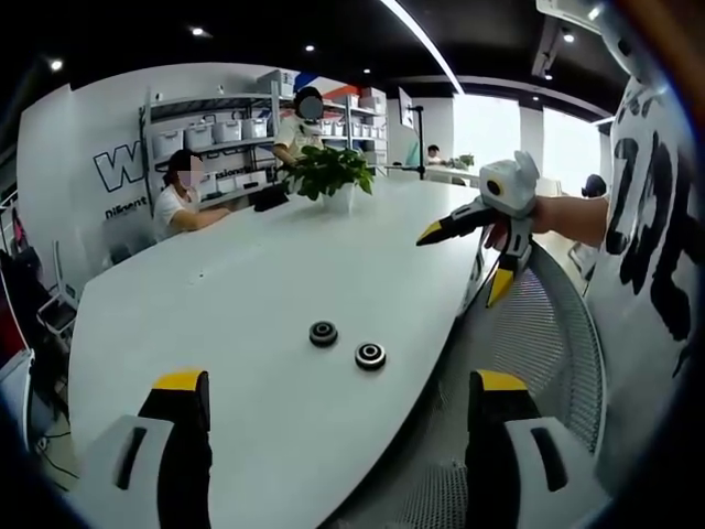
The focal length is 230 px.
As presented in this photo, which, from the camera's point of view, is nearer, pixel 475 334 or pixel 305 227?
pixel 475 334

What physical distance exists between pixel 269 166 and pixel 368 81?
10.330 ft

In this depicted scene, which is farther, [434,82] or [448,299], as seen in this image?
[434,82]

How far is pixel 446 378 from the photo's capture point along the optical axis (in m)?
0.29

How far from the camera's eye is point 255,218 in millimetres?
1009

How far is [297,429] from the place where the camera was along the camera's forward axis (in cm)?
22.3

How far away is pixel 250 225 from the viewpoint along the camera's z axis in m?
0.91

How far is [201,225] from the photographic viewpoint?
950 millimetres

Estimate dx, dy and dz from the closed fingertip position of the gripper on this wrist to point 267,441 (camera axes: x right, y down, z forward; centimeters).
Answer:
(-9.9, 14.3, 9.0)

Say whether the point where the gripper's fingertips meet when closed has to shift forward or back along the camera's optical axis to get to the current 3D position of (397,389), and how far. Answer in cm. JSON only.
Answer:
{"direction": "forward", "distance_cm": 15.4}

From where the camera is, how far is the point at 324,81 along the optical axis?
124.14 inches

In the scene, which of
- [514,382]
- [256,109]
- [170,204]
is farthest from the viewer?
[256,109]

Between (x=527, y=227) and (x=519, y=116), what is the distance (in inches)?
219.23

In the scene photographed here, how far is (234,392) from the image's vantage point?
0.859ft

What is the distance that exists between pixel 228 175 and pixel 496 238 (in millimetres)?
3049

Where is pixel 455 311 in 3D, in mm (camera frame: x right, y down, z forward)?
(199, 79, 397)

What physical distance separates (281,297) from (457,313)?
347mm

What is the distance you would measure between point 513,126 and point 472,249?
16.957 ft

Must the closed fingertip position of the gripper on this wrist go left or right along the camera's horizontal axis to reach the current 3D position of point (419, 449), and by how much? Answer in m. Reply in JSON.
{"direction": "right", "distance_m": 0.078}

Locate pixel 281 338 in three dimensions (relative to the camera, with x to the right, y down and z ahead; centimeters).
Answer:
(-10.9, 11.4, 35.8)

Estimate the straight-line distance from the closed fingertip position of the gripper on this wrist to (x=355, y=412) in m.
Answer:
0.17

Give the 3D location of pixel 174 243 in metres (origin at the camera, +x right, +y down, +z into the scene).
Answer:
(-0.773, -0.114, 0.823)

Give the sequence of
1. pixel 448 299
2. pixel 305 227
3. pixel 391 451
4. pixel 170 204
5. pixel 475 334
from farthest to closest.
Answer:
pixel 170 204
pixel 305 227
pixel 448 299
pixel 475 334
pixel 391 451

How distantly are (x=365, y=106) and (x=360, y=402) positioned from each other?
4714 mm

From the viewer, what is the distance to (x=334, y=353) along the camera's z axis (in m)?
0.33

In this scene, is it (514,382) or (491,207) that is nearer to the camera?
(514,382)

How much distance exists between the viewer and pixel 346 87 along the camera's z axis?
3.58 m
